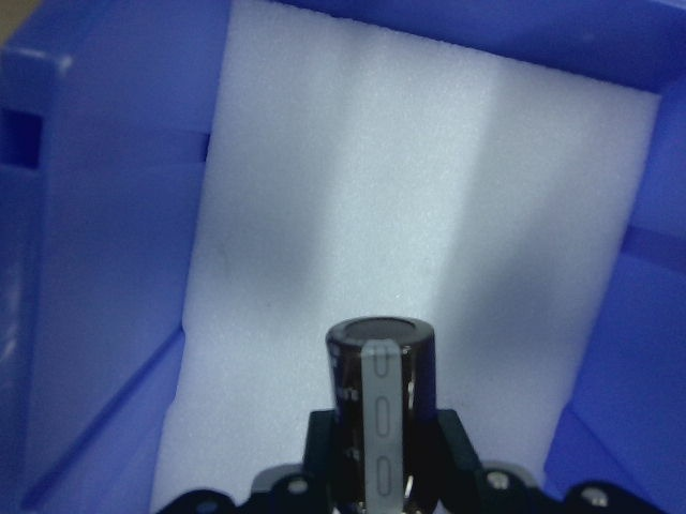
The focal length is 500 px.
how much to move the arm left or right and up or down so it lines up with the capacitor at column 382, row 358
(in inches)
Answer:
0.1 to the left, 1.3 up
